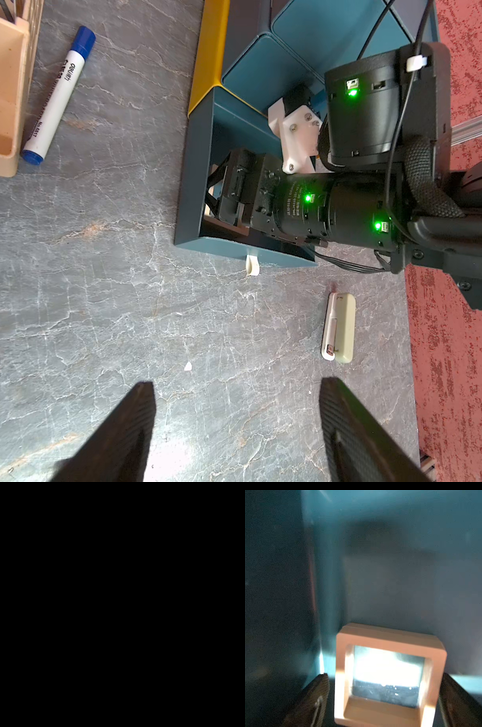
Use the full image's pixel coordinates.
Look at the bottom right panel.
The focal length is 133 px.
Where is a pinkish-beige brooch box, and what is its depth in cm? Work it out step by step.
Pixel: (388, 637)
Opposite edges: (335, 674), (442, 677)
Span in pixels = sqrt((442 - 335)^2 + (677 - 674)^2) = 107 px
Physical span ≈ 7.1 cm
Distance from the camera = focal length * physical span / span in pixels = 133 * 7.1 / 107 = 8.8 cm
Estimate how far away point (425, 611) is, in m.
0.10
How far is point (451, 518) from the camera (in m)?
0.09
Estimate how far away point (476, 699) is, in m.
0.10
